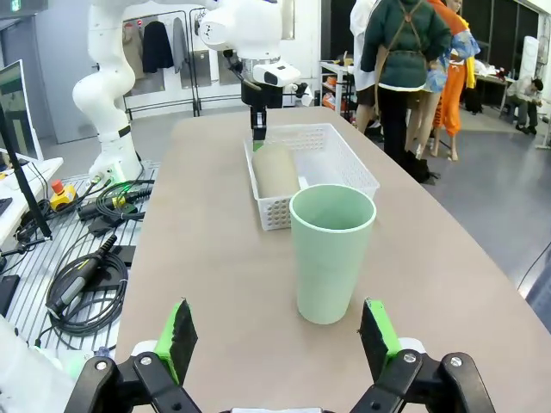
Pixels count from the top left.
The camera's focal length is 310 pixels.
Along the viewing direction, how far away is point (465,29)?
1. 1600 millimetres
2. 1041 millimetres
1

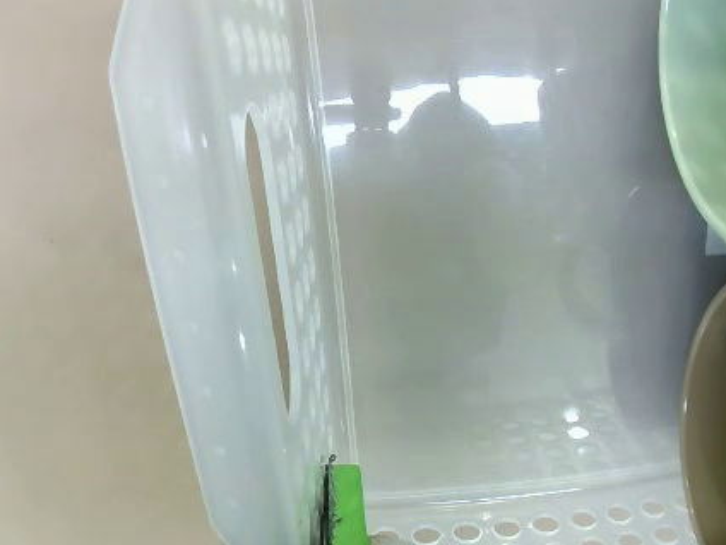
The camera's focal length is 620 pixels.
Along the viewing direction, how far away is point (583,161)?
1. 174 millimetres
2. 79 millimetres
1

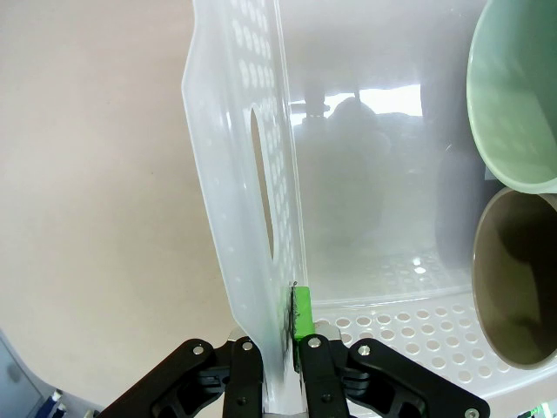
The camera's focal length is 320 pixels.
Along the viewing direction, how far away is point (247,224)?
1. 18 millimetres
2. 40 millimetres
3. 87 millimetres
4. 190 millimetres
3

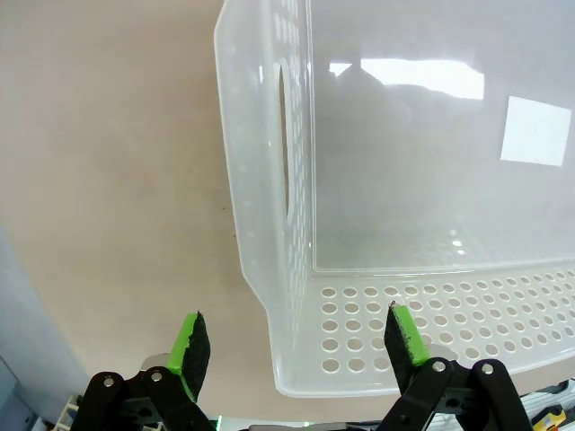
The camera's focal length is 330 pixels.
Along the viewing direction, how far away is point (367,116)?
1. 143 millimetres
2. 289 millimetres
1

